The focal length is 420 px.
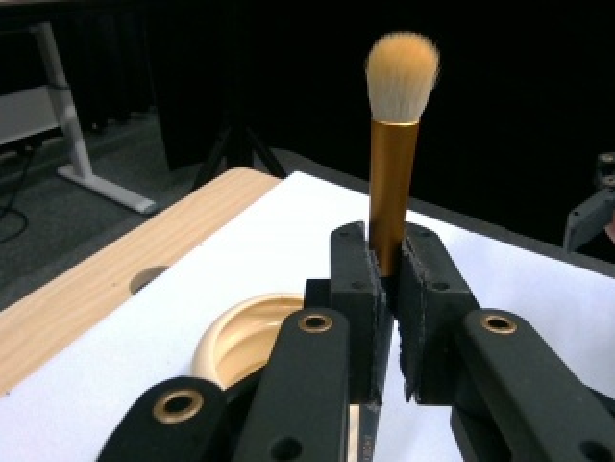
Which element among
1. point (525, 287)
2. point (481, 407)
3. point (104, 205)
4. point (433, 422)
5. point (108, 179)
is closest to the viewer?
point (481, 407)

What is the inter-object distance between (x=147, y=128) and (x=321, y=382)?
8.058 ft

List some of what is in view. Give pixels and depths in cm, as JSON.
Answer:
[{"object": "makeup brush", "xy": [394, 145], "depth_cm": 8.4}]

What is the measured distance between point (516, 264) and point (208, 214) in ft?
1.244

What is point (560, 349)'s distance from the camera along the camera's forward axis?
0.364 m

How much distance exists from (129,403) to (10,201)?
172.4cm

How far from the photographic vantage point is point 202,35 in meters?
1.453

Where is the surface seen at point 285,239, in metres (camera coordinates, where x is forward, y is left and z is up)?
(0.479, 0.024, -0.010)

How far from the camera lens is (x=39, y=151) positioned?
79.48 inches

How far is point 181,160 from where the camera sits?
5.620ft

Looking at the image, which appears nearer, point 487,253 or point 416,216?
point 487,253

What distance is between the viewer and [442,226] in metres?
0.514

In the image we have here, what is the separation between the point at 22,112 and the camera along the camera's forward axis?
1.576 metres

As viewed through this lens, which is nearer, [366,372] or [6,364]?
[366,372]

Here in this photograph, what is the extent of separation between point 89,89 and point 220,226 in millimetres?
2036

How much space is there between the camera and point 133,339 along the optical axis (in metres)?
0.360

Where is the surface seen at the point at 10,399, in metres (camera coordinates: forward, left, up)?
(0.314, 0.210, -0.119)

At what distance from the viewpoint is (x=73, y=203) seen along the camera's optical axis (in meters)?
1.710
